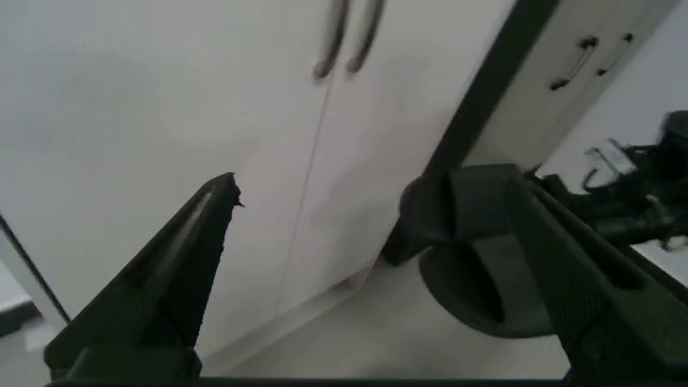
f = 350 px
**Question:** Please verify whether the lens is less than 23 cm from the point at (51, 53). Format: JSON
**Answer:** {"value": true}

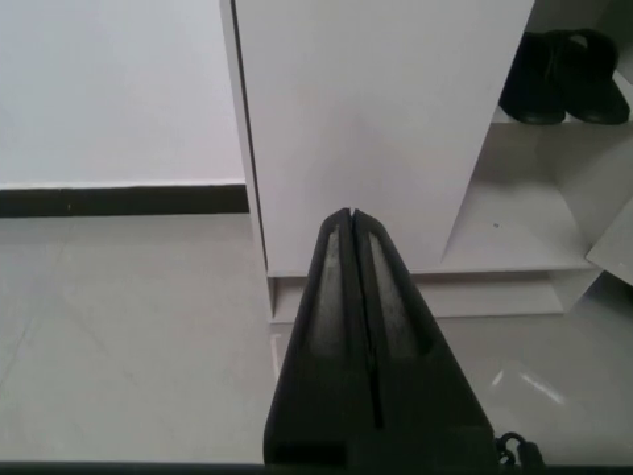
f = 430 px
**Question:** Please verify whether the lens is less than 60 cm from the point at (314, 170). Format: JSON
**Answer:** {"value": true}

